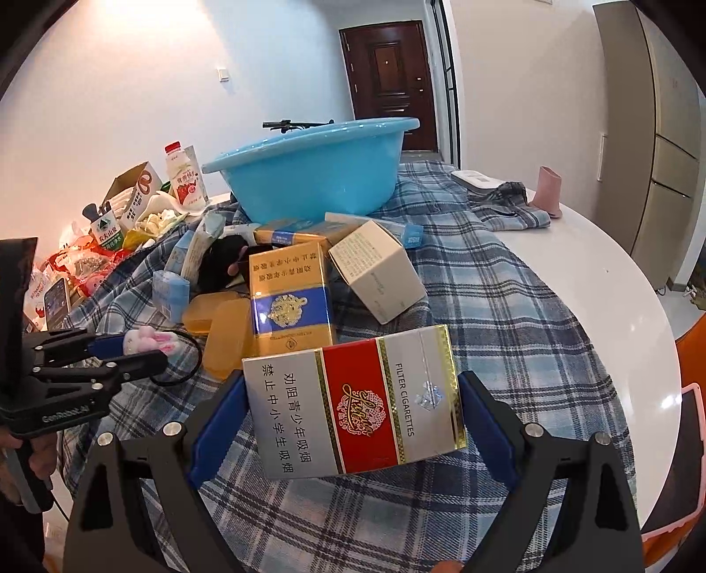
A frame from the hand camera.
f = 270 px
[request] which is nearer, the spot at x=580, y=315 or the spot at x=221, y=119
[reply] The spot at x=580, y=315
[request] which is nearer, the spot at x=311, y=257 or the spot at x=294, y=192
[reply] The spot at x=311, y=257
[request] which is nearer, the spot at x=392, y=265 or the spot at x=432, y=86
[reply] The spot at x=392, y=265
[request] Report the point-to-point distance between the spot at x=366, y=76 and the spot at x=432, y=86. I need it in millimeters. No need to be exact.
[reply] Approx. 933 mm
[request] In this picture, how far from the camera is the spot at x=366, y=76? I need it in millimeters. No need to be exact.
[reply] Approx. 2895 mm
[request] distance from the spot at x=294, y=192 to the spot at x=221, y=119? I need it in millimeters. No need to be exact.
[reply] Approx. 1336 mm
[request] Say how far the spot at x=392, y=265 is from the spot at x=580, y=315. I need it in millimeters. No need to be exact.
[reply] Approx. 171 mm
